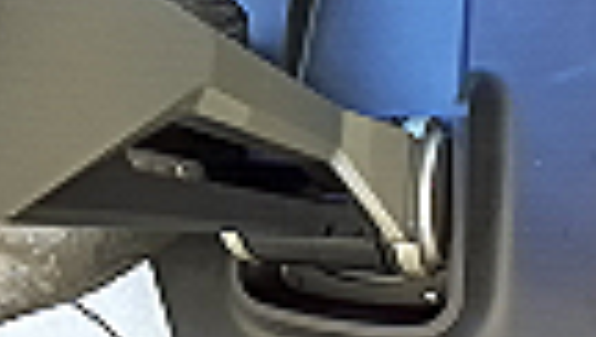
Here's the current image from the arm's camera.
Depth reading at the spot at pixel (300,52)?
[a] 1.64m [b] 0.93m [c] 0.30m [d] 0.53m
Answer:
[d] 0.53m
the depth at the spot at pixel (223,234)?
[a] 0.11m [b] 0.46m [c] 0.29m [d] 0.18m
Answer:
[b] 0.46m
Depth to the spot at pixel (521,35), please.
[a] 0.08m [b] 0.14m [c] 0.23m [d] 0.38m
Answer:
[d] 0.38m
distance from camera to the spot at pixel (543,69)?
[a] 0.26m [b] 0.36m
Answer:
[b] 0.36m
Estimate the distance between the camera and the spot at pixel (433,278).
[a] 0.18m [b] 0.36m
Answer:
[b] 0.36m
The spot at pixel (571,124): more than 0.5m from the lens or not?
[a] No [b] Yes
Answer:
[a] No
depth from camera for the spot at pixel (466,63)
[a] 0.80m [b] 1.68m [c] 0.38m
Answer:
[c] 0.38m
